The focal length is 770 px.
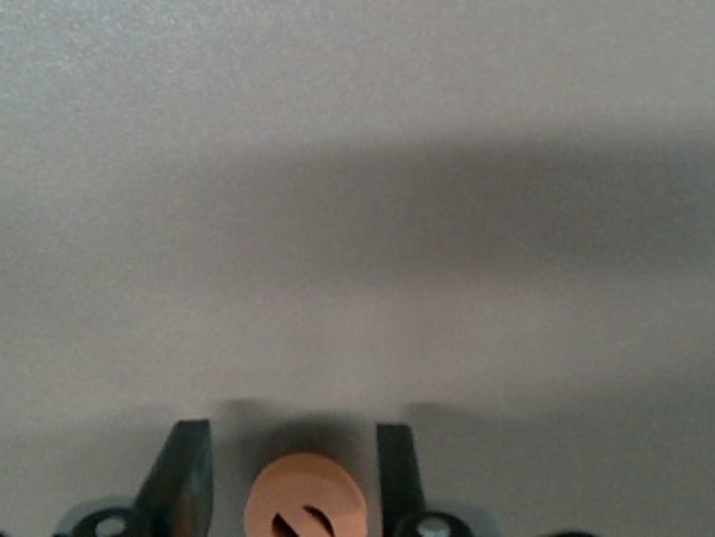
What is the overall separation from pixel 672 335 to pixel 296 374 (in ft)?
0.27

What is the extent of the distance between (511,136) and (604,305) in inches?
1.68

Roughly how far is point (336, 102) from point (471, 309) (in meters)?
0.05

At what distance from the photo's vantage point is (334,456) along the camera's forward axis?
18.0cm

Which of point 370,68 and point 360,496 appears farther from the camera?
point 360,496

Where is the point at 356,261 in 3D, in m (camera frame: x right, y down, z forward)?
(0.000, -0.002, 0.168)

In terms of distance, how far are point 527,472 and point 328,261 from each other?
0.217ft

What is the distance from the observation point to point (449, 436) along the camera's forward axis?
0.584 ft

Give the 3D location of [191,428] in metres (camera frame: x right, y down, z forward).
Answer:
(-0.034, 0.032, 0.159)

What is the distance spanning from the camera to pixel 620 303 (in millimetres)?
170

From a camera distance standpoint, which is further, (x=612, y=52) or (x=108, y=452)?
(x=108, y=452)

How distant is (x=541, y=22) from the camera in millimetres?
155

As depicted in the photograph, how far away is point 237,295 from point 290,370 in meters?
0.02

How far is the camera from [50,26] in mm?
157

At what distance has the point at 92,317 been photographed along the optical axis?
173mm

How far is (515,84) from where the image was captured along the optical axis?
158mm

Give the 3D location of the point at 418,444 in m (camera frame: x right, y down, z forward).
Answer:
(0.014, 0.039, 0.179)

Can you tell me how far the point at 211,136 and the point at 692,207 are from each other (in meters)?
0.10

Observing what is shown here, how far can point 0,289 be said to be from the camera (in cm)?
17.1

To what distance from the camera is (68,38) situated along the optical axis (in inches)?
6.20
